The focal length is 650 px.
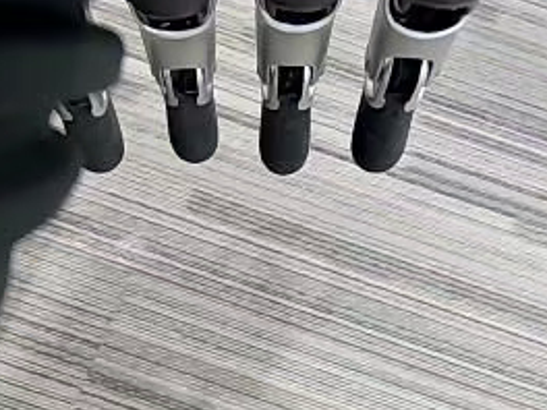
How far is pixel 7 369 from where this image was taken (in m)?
0.558

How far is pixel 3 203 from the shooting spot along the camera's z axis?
6.1 centimetres

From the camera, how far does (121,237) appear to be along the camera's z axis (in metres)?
0.639

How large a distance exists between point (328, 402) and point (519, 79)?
485 millimetres

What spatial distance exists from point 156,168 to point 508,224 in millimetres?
387

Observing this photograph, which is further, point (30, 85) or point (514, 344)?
point (514, 344)

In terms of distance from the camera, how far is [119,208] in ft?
2.144

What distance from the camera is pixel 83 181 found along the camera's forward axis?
0.662 metres

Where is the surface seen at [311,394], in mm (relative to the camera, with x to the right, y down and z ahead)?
(35, 176, 594)

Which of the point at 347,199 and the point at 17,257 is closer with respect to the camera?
the point at 17,257

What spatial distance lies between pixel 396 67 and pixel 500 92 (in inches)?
28.46

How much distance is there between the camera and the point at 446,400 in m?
0.614

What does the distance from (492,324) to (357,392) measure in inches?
6.46

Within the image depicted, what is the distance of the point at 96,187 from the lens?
2.170 ft

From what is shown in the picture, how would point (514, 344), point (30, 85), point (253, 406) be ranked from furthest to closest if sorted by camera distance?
point (514, 344) > point (253, 406) > point (30, 85)

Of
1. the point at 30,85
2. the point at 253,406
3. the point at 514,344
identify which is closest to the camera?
the point at 30,85

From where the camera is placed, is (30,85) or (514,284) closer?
(30,85)

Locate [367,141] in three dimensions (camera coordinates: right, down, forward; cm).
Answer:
(2.6, -1.7, 18.3)

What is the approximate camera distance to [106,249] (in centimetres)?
63.0

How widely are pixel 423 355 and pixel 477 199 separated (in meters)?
0.200

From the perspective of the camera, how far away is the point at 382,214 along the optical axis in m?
0.705

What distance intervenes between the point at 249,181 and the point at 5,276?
2.066ft

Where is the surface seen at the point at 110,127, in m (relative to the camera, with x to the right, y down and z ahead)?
(-0.040, -0.019, 0.161)
